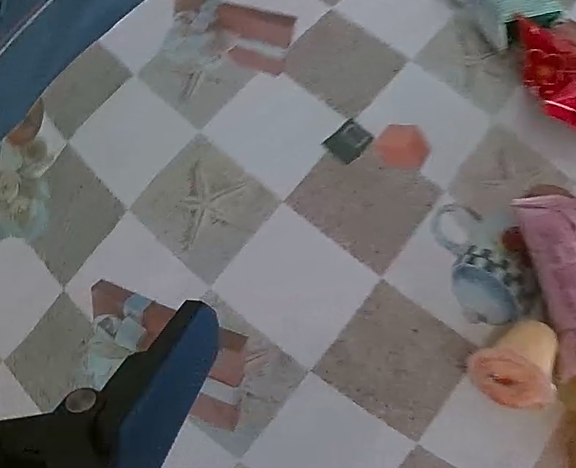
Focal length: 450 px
how far is it the point at (265, 308) to the point at (135, 399)
[inches] Tell me briefly. -> 6.0 inches
The point at (173, 28) is it farther from camera than the point at (210, 463)? (yes/no) -> Yes
The point at (395, 33) and the point at (544, 45): distance (inches)? Tell me briefly. -> 3.9 inches or so.
